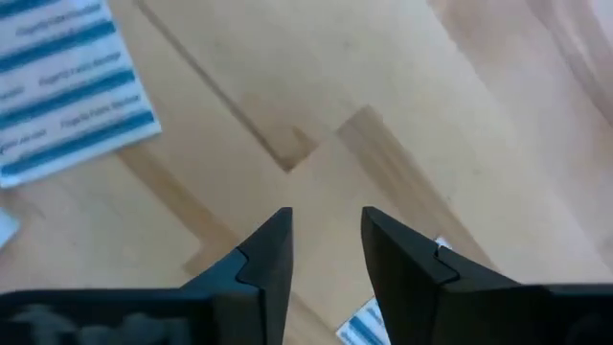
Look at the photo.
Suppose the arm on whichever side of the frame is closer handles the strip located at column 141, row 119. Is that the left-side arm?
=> yes
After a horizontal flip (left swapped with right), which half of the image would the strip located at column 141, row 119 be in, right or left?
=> right
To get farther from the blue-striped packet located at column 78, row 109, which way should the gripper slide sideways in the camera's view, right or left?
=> right
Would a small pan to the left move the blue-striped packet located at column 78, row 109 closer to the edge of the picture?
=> no
